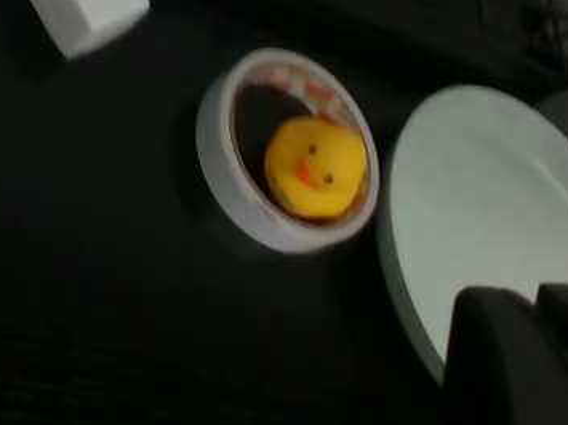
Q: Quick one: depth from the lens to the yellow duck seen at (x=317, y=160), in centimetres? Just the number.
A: 41.3
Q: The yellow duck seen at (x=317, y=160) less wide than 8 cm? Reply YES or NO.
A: YES
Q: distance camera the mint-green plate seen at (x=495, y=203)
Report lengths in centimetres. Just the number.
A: 53.5
